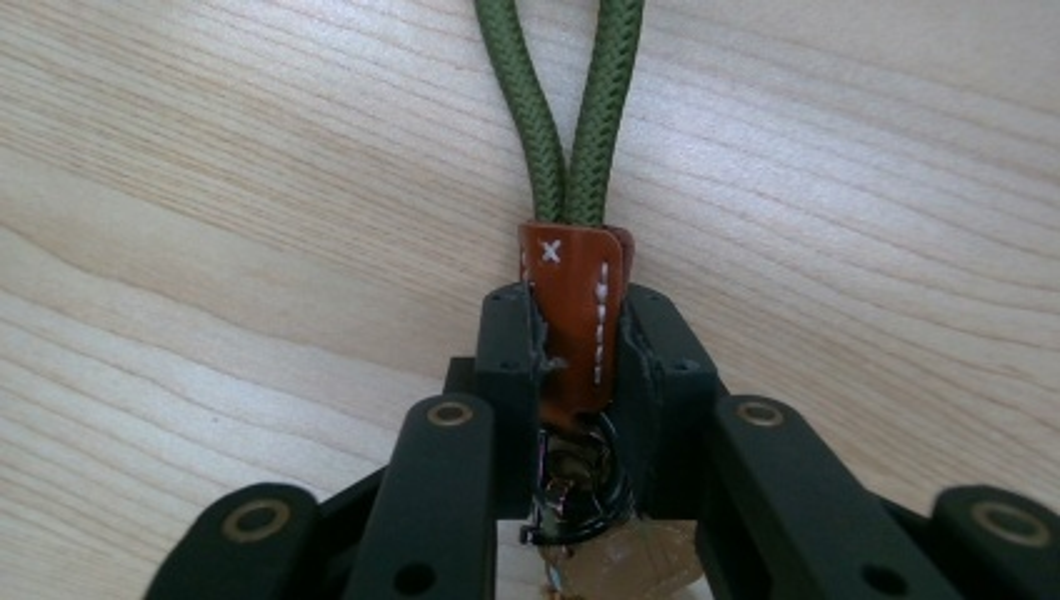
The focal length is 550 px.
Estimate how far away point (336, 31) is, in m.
0.107
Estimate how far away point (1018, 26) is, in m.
0.099
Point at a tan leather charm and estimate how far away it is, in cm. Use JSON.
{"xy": [576, 256], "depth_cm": 8.3}
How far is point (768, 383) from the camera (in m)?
0.113
